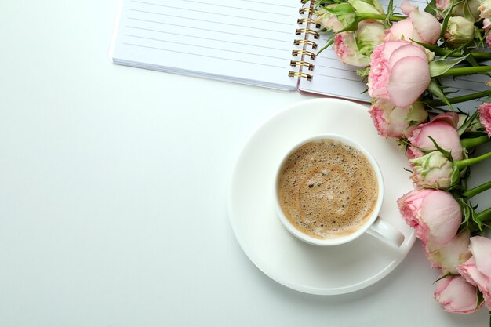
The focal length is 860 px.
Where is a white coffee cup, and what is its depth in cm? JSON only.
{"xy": [368, 223], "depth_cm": 65.0}
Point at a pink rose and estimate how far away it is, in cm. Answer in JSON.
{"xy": [398, 72], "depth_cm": 60.5}
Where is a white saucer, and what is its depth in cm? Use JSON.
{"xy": [272, 232], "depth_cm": 69.2}
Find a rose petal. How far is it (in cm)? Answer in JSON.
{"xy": [408, 80], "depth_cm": 60.5}
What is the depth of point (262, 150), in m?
0.70
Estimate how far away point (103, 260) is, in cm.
72.4
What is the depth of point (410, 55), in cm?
60.7
